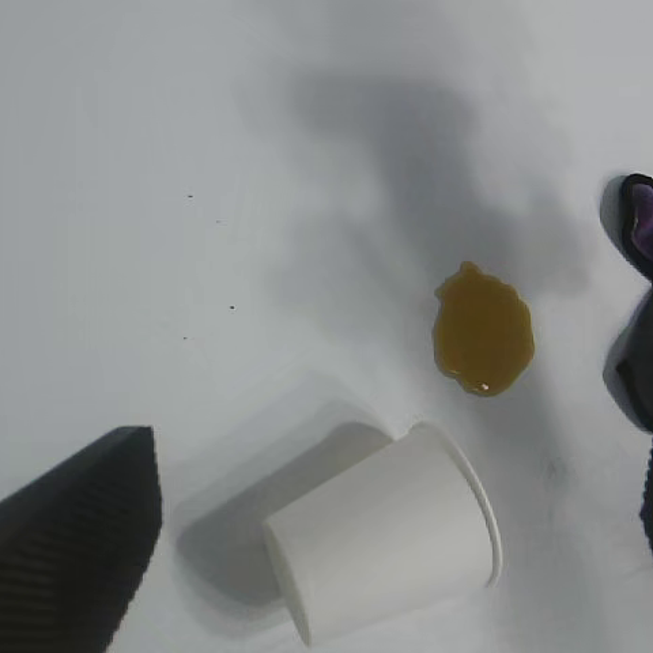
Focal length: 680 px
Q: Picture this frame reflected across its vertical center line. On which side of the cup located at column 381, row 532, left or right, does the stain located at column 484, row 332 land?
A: left
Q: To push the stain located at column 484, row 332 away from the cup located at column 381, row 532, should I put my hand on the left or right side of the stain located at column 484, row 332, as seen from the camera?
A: left
